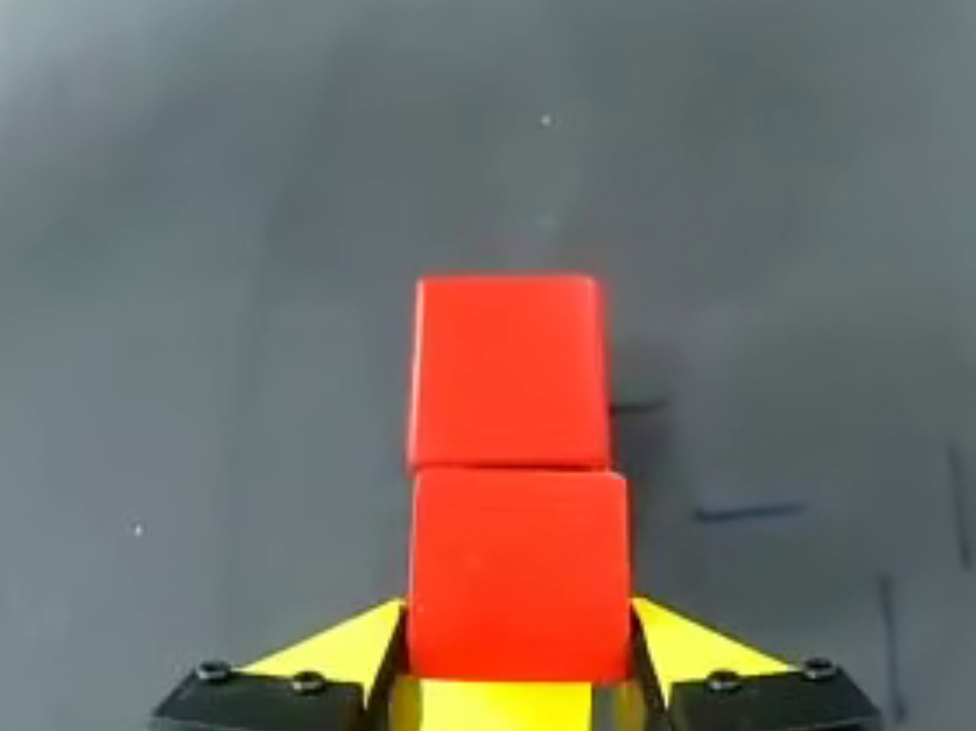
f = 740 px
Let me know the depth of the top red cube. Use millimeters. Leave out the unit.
111
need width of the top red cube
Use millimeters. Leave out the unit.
28
